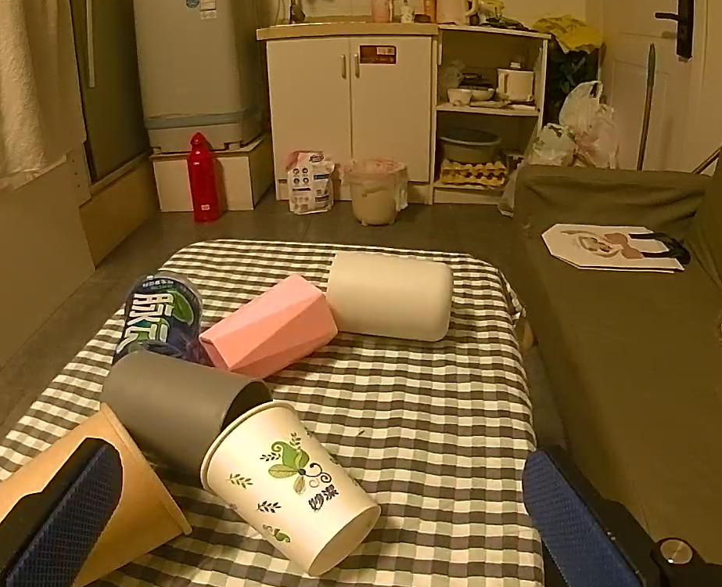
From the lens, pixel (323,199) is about 2.046m away.
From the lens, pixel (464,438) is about 0.322m away.
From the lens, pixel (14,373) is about 1.099m away.
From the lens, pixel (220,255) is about 0.574m away.
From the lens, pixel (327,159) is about 2.036m away.
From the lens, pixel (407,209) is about 2.074m away.
